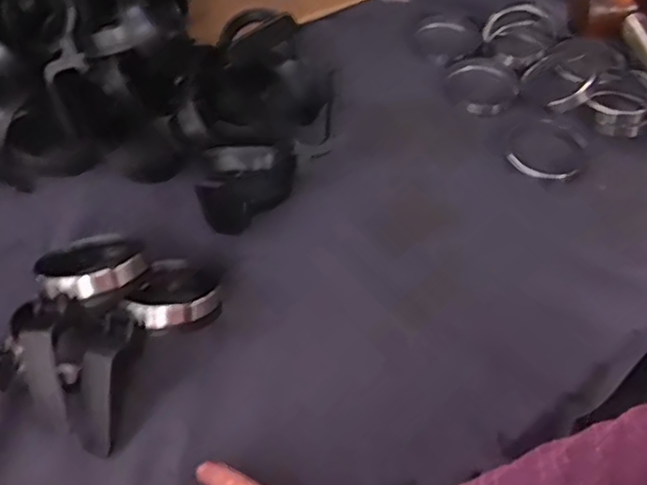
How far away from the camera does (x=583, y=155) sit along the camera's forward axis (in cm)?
55.4

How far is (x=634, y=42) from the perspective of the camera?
2.049 ft

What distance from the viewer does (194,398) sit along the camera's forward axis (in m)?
0.449

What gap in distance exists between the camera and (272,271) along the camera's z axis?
0.504 m

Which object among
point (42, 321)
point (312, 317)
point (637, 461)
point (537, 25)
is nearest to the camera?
point (637, 461)

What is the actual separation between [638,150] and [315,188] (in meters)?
0.286

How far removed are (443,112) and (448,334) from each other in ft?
0.774

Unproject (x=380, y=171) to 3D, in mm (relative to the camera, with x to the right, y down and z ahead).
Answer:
(48, -59, 553)

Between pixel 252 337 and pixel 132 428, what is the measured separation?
95mm

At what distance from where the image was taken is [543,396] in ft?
1.439

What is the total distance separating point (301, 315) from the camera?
0.482 meters

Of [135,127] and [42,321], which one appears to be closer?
[42,321]

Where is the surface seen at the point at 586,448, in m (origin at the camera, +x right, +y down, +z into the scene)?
(0.136, 0.107, 0.337)

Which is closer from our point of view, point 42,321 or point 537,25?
point 42,321

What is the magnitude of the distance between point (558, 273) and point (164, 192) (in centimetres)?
31.7

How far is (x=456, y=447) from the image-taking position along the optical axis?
1.373 feet

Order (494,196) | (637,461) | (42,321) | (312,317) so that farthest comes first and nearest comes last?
(494,196) > (312,317) > (42,321) > (637,461)

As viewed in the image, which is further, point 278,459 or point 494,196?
point 494,196

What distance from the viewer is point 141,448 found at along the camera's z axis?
43.0 centimetres

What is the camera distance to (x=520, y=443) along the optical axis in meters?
0.423

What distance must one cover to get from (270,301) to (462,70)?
1.029 ft

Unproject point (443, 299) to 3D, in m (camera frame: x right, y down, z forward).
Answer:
(0.088, 0.041, 0.483)

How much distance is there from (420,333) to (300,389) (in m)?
0.092
